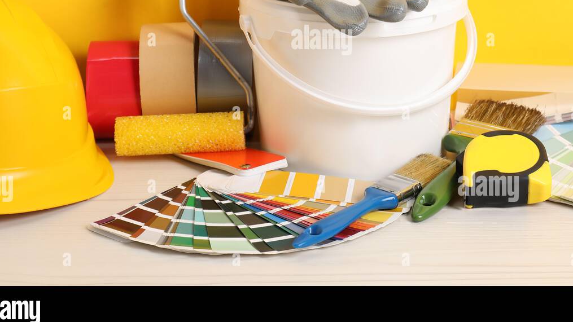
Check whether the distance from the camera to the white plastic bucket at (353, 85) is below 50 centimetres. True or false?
False
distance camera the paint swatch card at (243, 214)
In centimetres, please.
86.2 centimetres
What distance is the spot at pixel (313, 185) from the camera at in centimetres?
90.3 centimetres
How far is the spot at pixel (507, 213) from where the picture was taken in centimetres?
87.8 centimetres
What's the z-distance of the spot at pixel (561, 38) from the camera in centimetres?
110.8 centimetres
